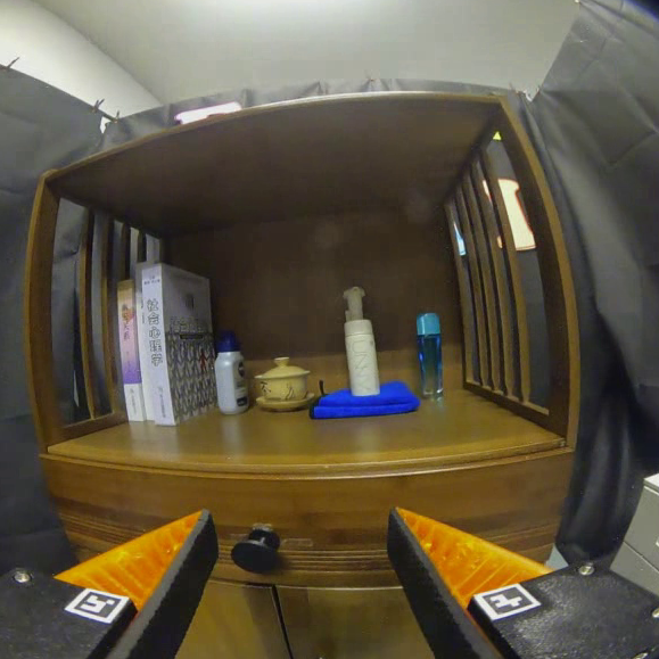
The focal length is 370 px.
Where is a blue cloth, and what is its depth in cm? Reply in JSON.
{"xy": [342, 406], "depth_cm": 46.5}
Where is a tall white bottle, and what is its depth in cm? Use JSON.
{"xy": [357, 327], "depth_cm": 54.8}
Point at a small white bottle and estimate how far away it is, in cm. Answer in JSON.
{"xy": [230, 384], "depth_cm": 53.3}
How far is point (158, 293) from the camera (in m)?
0.473
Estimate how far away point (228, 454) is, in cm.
34.0
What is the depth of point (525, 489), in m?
0.249
